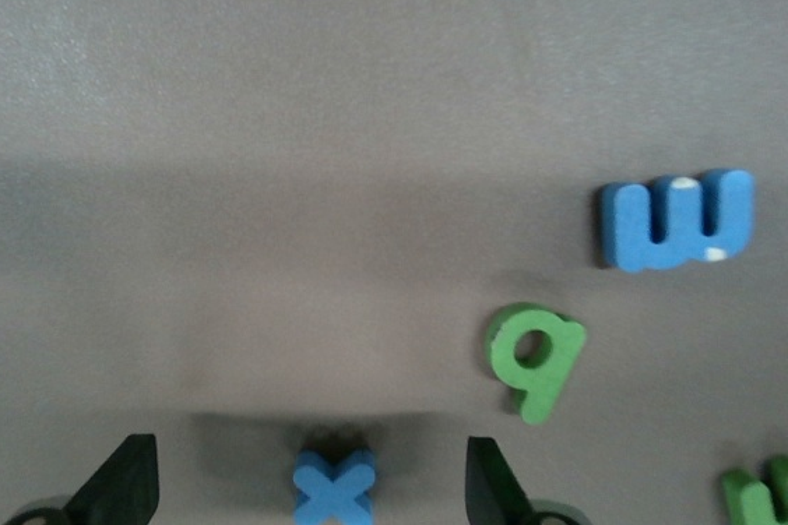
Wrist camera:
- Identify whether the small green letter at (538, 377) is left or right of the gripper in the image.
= right
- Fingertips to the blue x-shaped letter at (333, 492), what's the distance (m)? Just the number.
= 0.010
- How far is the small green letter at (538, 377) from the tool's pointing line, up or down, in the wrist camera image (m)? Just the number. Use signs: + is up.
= 0.031
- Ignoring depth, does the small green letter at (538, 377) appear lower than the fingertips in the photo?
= no
